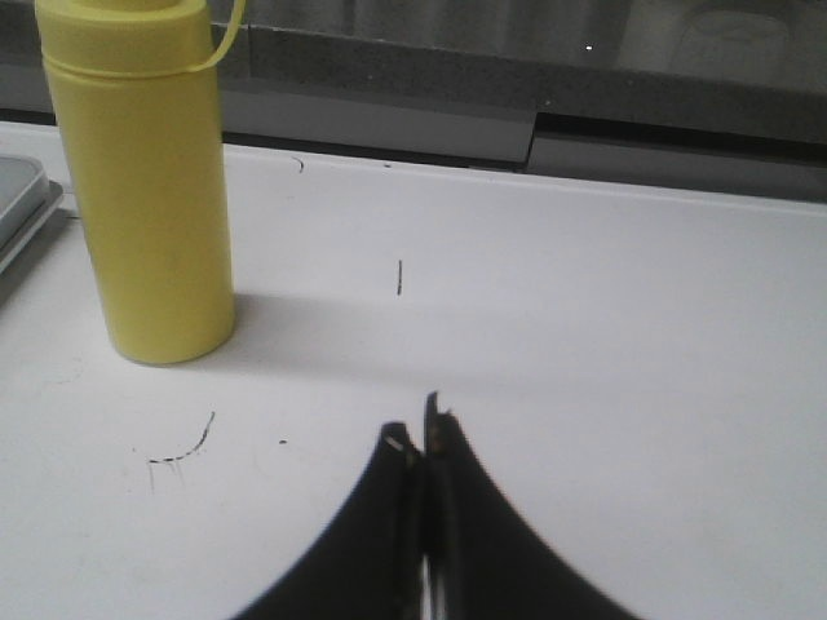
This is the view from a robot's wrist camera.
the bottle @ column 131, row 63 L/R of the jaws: Left
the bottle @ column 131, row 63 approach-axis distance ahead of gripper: 142 mm
